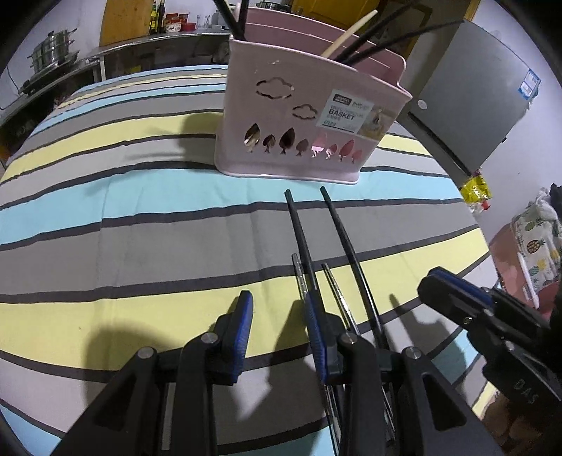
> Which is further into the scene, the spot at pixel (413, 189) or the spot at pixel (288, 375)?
The spot at pixel (413, 189).
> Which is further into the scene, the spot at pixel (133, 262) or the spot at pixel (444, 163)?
The spot at pixel (444, 163).
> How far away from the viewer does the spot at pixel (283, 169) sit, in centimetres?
17.8 centimetres.
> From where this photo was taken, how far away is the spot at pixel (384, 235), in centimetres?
17.9 centimetres.
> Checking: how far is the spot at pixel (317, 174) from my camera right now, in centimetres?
18.9 centimetres.
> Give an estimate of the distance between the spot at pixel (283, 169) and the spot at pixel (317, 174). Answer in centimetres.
3.3 centimetres.
